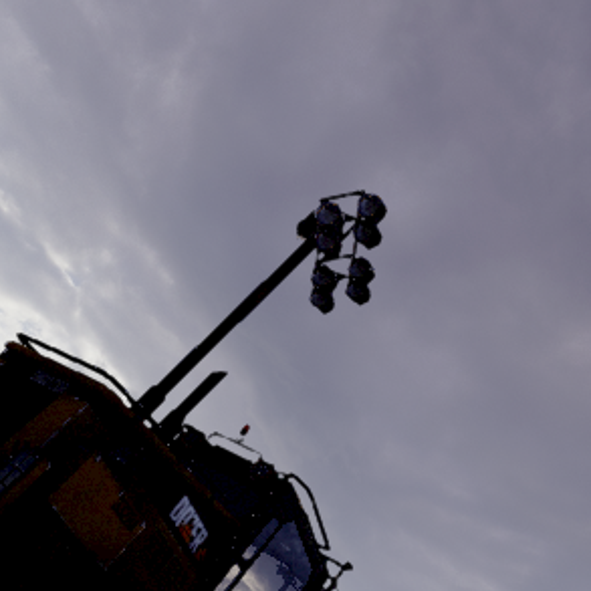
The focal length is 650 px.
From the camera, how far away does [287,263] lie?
1334cm

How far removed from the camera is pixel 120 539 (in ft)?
13.6

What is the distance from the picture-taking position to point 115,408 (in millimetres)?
4401

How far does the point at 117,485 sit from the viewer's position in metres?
4.04

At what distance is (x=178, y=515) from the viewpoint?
202 inches

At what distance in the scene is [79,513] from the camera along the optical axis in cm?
382

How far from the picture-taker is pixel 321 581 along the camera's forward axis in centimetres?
707

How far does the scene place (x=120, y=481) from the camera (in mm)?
4463

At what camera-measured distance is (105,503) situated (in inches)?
157

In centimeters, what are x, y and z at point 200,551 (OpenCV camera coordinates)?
(-86, 232, 547)
